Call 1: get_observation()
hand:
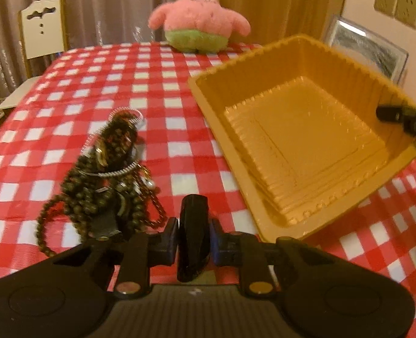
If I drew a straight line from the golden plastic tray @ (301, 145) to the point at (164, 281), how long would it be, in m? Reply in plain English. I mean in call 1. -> I'd say 0.213 meters.
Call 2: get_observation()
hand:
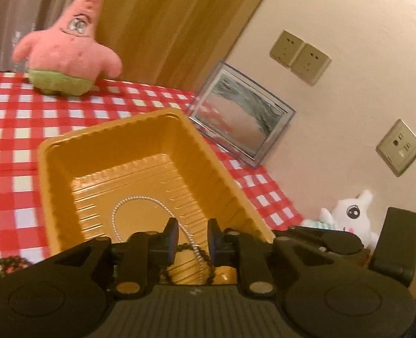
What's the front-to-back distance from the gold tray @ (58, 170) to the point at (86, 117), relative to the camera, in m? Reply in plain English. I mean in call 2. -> My estimate is 0.134 meters.
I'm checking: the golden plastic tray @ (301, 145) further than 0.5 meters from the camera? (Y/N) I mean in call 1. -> N.
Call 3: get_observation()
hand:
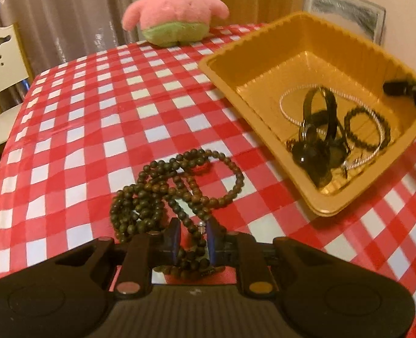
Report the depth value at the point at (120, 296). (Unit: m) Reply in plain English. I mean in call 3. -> 0.054 meters, roughly.
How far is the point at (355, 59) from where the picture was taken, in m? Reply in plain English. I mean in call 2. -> I'd say 0.394 meters.
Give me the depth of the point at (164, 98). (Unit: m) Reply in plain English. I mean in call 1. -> I'd say 0.350 meters.
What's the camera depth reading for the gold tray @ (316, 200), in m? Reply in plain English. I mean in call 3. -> Estimated at 0.155 meters.
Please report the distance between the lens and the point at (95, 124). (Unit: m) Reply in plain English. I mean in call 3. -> Somewhere near 0.287 meters.
